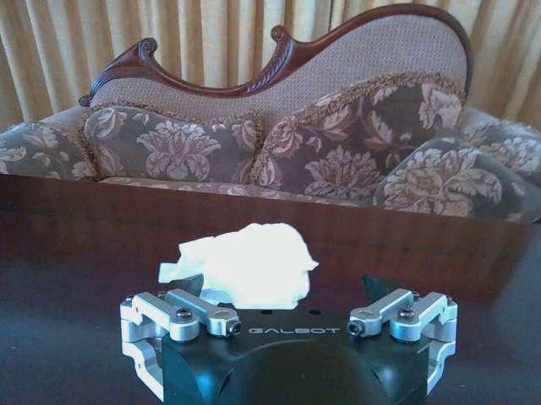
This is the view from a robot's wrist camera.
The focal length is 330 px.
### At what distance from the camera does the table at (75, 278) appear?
0.246 m

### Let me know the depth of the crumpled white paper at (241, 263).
0.212 m

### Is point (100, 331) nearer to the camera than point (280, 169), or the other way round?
Point (100, 331)

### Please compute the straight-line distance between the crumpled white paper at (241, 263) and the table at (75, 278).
0.133 m

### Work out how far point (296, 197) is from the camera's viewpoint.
1.218 m

